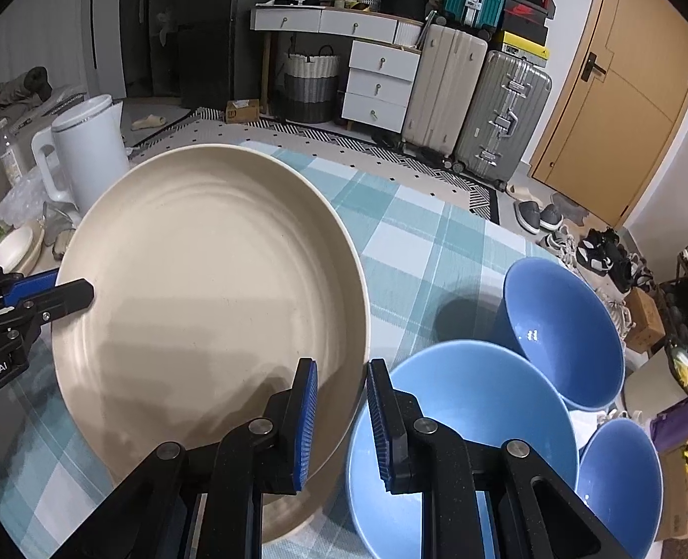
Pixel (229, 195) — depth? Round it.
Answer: 14 cm
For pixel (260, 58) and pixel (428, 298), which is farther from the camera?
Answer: pixel (260, 58)
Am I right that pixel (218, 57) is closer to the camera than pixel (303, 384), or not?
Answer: nope
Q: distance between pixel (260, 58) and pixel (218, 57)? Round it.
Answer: 31 cm
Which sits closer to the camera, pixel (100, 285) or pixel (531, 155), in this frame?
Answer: pixel (100, 285)
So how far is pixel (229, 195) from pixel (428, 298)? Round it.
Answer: 28 cm
